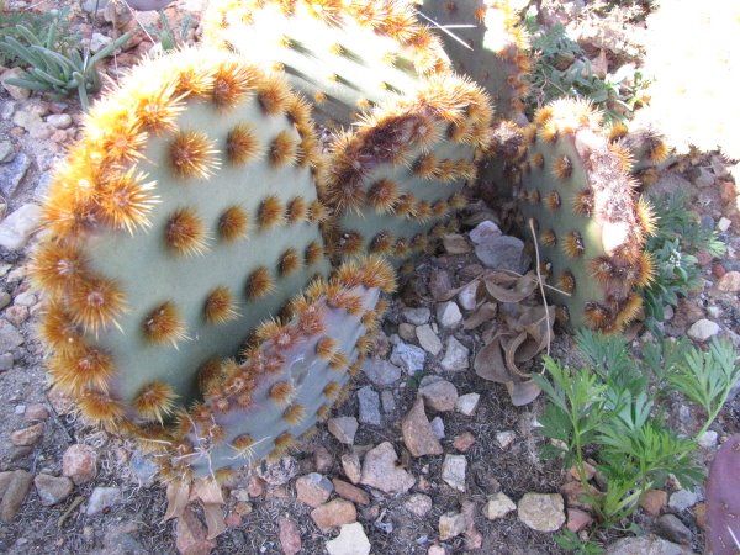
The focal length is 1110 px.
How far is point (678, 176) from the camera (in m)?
0.73
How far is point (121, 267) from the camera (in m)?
0.46
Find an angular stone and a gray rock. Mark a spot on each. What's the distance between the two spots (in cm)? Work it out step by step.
Angular stone: at (419, 432), depth: about 58.8 cm
Gray rock: at (503, 254), depth: about 66.0 cm
Difference in the image plane: about 11.0 cm
Depth difference = 66.0 - 58.8 = 7.2 cm
Total distance = sqrt(difference in the image plane^2 + depth difference^2) = sqrt(11.0^2 + 7.2^2) = 13.1 cm
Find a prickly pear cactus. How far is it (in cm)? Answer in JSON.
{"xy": [173, 232], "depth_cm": 46.8}
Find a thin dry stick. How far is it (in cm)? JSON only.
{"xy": [540, 280], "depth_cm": 61.2}
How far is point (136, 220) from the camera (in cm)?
44.6
